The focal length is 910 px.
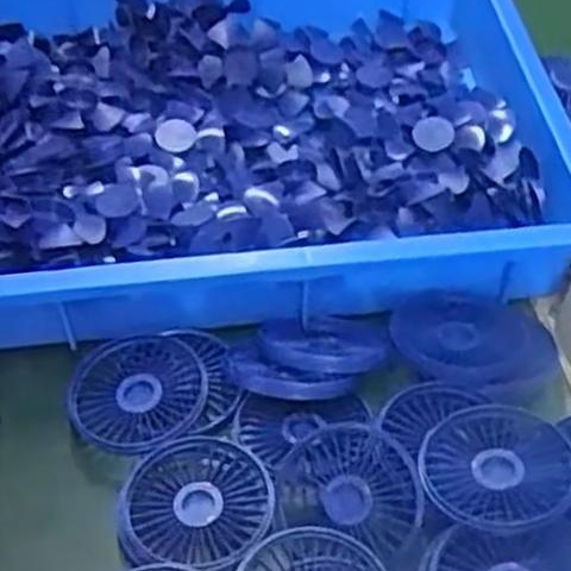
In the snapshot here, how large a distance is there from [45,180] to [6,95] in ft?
0.443

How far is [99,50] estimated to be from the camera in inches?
29.81

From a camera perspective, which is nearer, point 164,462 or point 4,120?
point 164,462

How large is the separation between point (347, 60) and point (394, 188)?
0.189 meters

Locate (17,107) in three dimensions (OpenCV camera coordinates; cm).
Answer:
(-20.6, -13.5, 71.7)

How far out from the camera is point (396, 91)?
0.785 metres

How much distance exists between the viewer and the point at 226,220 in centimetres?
64.4

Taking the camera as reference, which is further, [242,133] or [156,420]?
[242,133]

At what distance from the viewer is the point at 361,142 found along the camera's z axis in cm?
71.0

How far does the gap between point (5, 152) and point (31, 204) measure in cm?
7.4

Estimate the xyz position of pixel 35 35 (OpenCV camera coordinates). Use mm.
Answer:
(-206, -204, 775)

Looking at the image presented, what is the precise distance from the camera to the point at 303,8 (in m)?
0.816

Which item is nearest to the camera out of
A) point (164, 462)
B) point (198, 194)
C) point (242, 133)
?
point (164, 462)

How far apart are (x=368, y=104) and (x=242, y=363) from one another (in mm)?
272

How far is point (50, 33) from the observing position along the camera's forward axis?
30.89 inches

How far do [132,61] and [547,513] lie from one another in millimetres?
491

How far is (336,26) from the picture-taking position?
82.0cm

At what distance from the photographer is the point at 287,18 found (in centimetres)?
80.8

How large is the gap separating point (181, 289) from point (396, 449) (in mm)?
168

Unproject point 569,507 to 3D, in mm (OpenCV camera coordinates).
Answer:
(158, 124, 501)

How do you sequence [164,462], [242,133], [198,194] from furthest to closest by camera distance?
[242,133], [198,194], [164,462]

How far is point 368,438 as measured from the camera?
548 mm

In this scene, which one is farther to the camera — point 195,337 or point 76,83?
point 76,83
